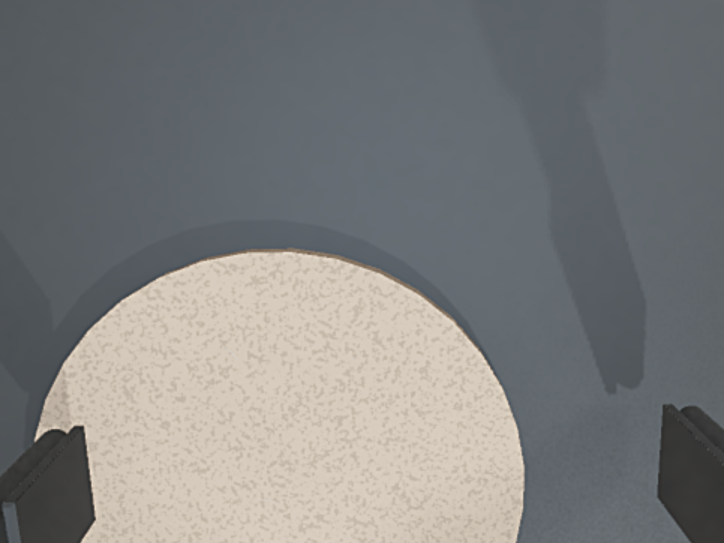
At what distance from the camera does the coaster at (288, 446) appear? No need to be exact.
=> 13 centimeters
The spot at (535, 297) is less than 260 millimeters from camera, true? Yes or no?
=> yes
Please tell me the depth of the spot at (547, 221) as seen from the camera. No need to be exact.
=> 13 centimeters
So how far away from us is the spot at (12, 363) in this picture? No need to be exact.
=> 13 centimeters
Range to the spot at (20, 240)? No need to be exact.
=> 13 centimeters
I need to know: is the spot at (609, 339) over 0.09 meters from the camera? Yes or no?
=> yes
